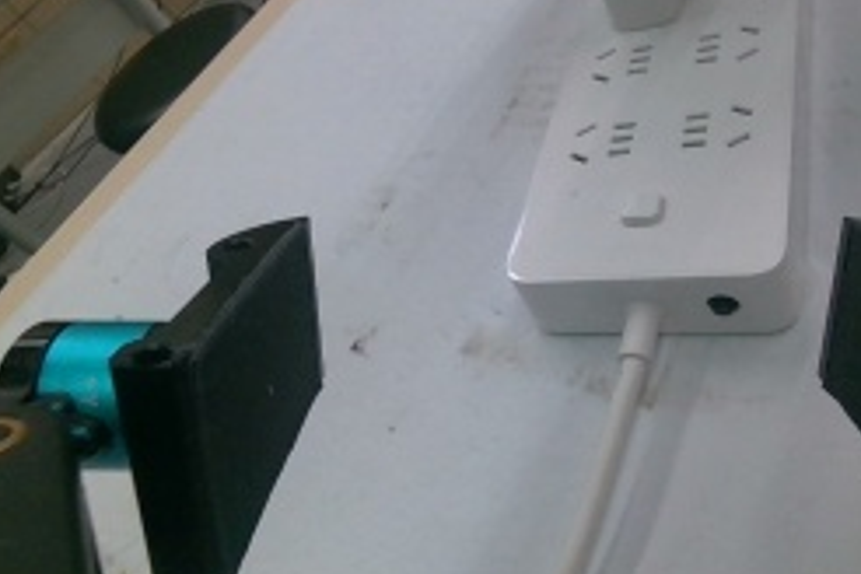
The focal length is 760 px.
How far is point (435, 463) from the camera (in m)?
0.247
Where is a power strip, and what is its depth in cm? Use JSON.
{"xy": [666, 208], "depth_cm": 23.5}
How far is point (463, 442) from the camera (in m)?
0.248
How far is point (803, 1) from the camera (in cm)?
28.2
